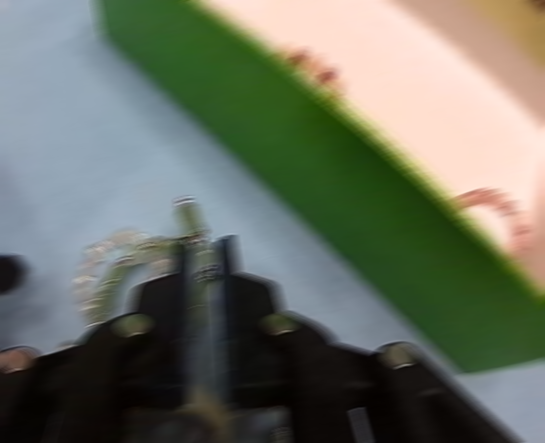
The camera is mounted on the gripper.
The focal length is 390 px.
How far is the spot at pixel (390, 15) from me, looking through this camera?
253 mm.
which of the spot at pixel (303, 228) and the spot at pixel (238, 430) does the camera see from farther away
I think the spot at pixel (303, 228).
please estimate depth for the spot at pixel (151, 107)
Somewhere near 183 mm.
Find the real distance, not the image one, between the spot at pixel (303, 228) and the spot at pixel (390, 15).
Close to 191 mm.
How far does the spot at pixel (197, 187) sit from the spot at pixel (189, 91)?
approx 44 mm
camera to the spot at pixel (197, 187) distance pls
Approximately 171 mm.
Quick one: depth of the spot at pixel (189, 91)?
About 166 mm from the camera.
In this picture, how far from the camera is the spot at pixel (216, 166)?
Around 177 mm.
